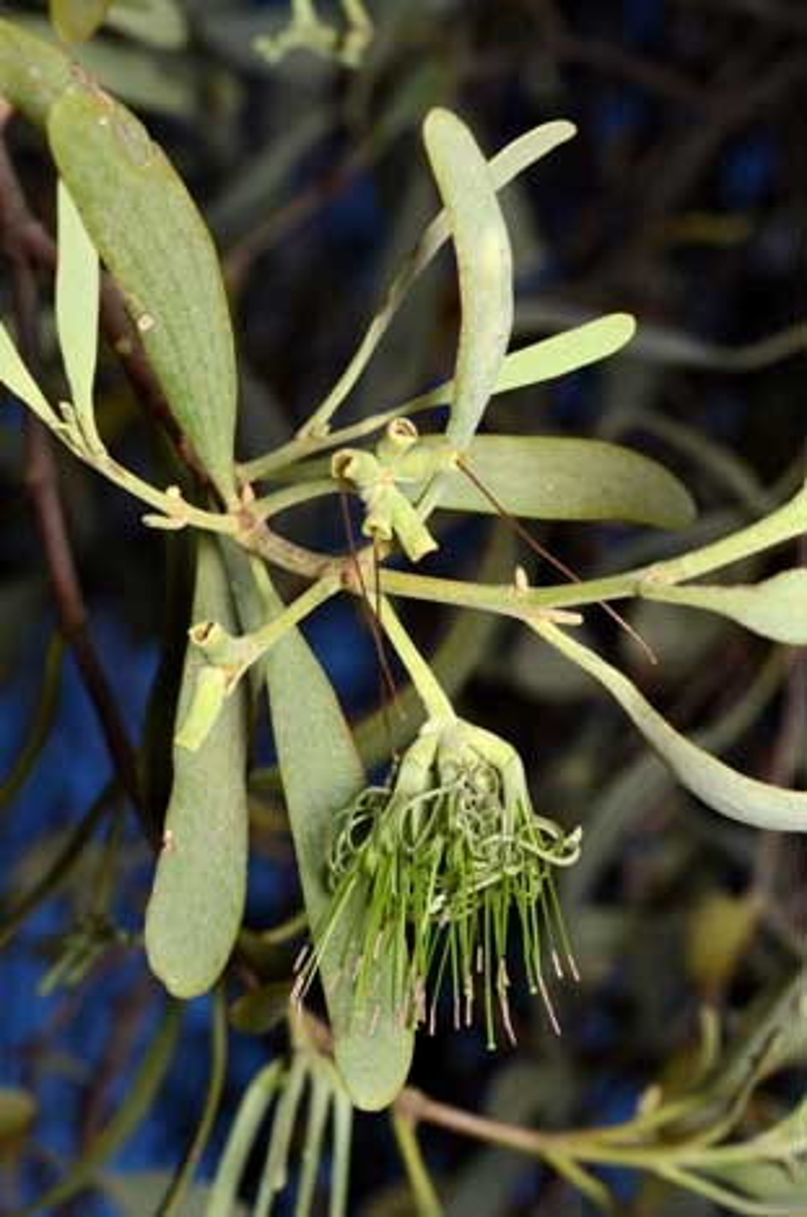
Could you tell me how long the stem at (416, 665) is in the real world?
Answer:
Roughly 1.4cm
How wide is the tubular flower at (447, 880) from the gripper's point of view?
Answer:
Roughly 2.3cm
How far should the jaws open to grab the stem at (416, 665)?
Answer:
Roughly 0.2cm
